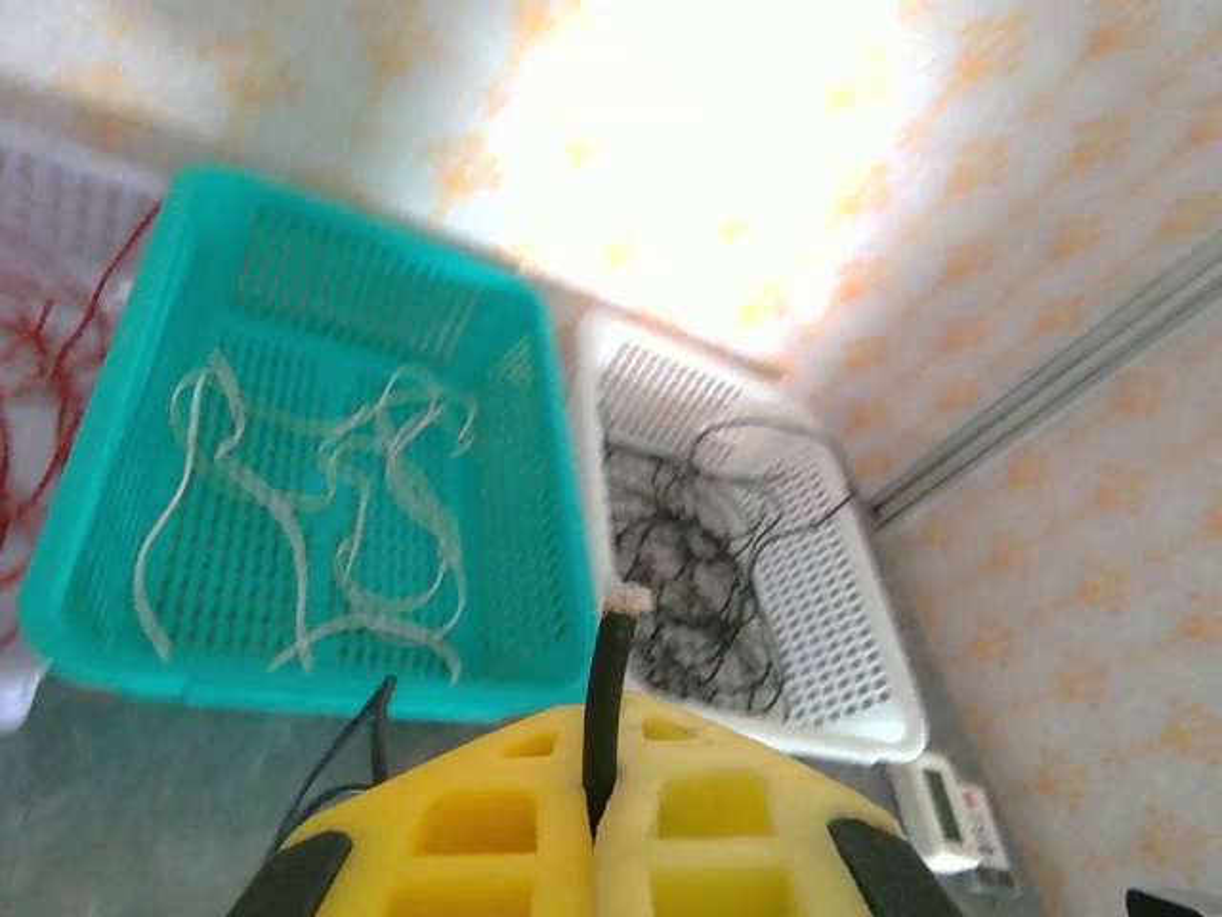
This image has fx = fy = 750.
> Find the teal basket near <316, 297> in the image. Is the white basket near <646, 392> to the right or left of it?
right
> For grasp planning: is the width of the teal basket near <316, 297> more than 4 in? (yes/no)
yes
